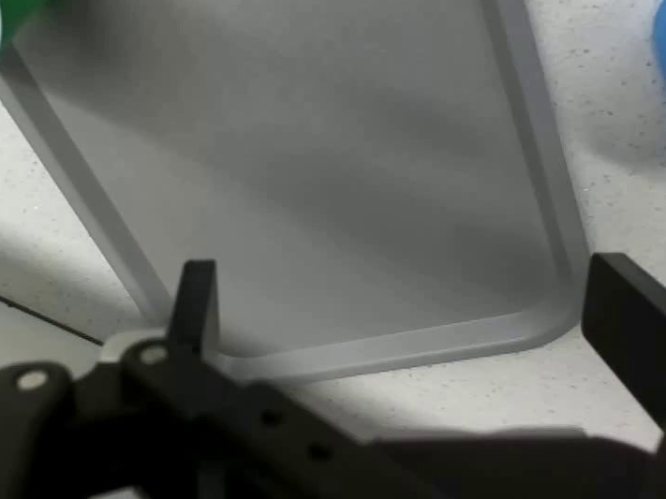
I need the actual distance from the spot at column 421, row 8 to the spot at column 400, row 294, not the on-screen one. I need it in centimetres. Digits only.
18.9
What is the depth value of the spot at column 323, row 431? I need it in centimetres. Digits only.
9.2
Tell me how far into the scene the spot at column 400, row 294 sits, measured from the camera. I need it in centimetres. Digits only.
46.1
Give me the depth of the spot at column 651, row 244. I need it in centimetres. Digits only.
41.3
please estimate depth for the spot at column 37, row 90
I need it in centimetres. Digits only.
40.5
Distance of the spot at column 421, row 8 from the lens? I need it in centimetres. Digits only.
34.7
